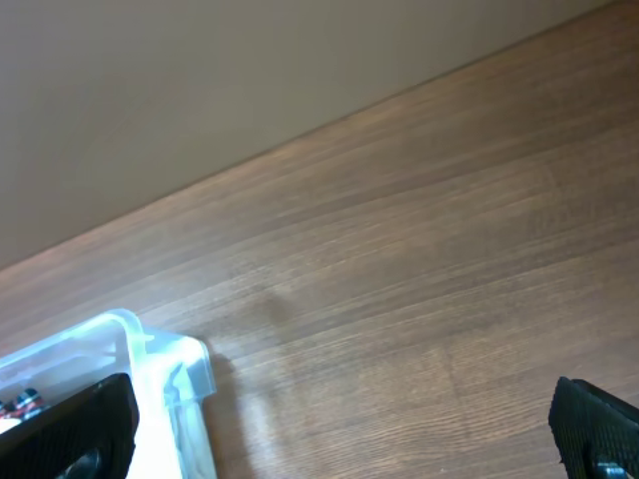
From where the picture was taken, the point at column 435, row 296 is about 17.6 inches away.
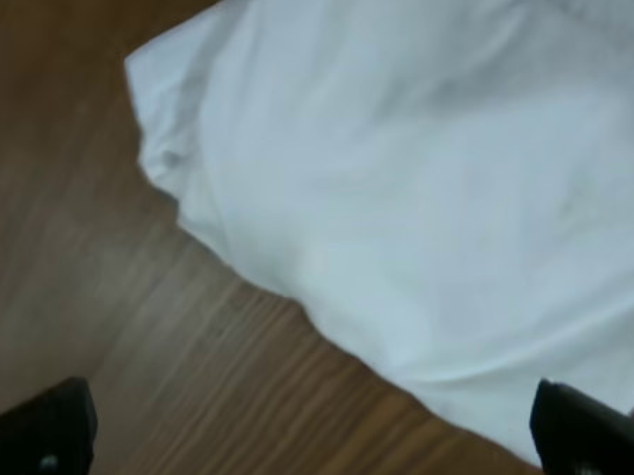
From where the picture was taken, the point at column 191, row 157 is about 8.8 inches away.
